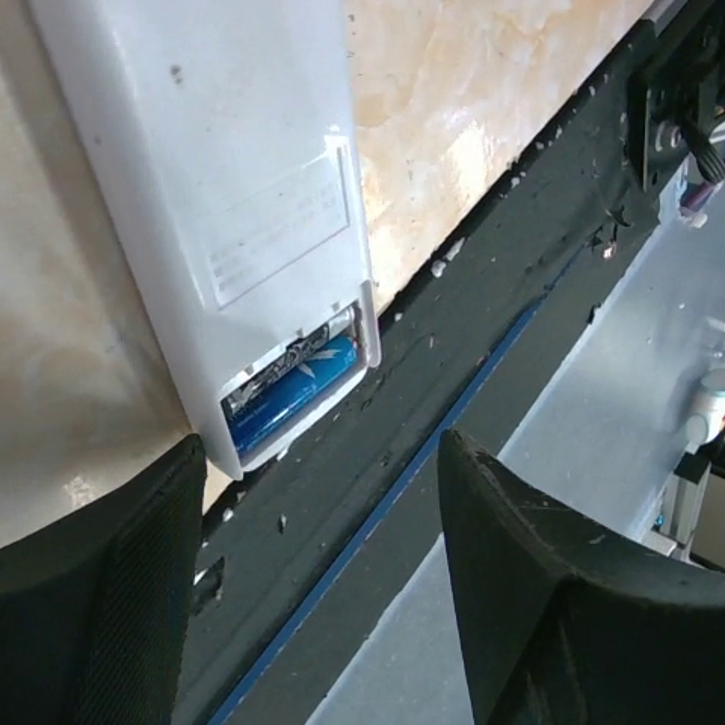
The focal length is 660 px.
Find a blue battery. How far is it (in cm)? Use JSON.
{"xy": [269, 411], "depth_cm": 15.1}
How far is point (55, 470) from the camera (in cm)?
13.3
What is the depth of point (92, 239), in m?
0.12
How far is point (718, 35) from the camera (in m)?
0.29
